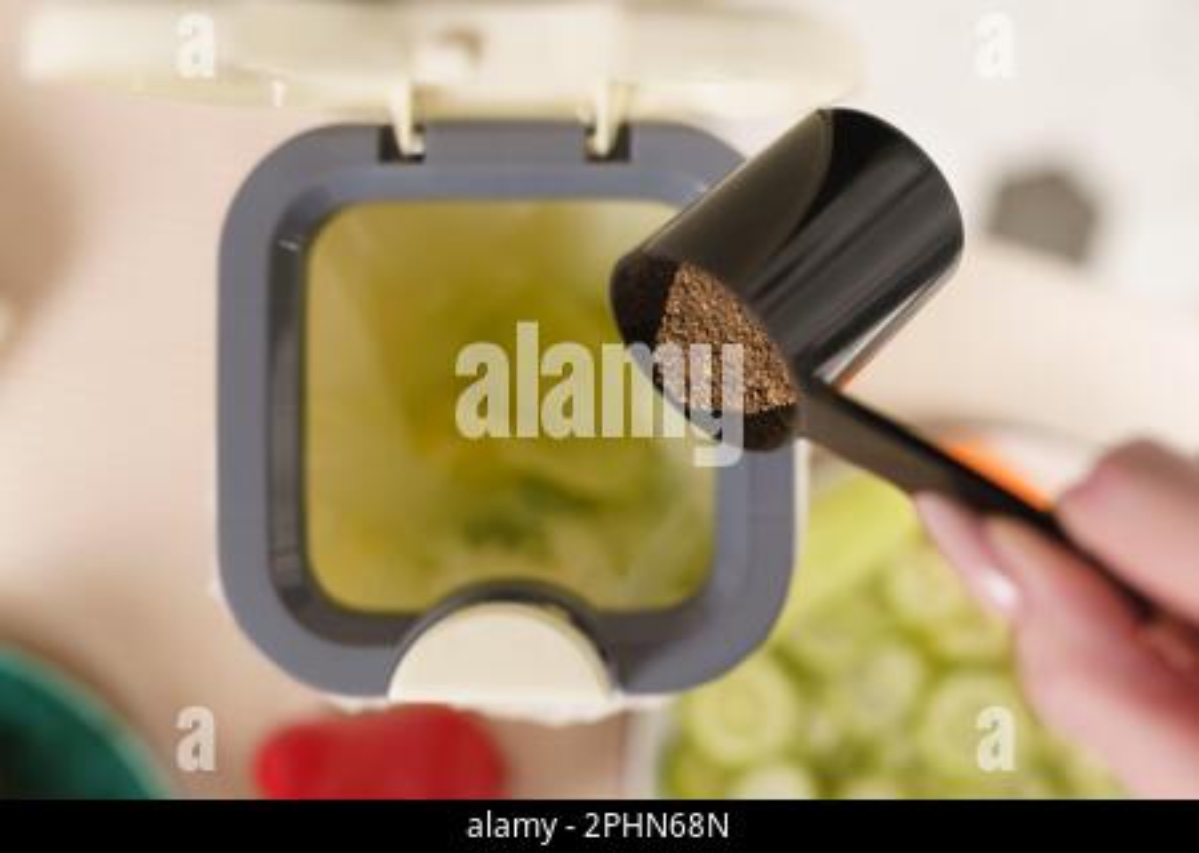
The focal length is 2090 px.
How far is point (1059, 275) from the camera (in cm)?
66.6
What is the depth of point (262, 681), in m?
0.66
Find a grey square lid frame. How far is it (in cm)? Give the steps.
Location: (278, 409)
Edges: (257, 169), (683, 686)
Size in the image = sqrt((683 - 257)^2 + (686 - 169)^2) = 670 px
True size ≈ 18.7 cm
Depth = focal length * true size / size in the image = 2090 * 18.7 / 670 = 58.3 cm
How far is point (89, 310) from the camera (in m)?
0.65
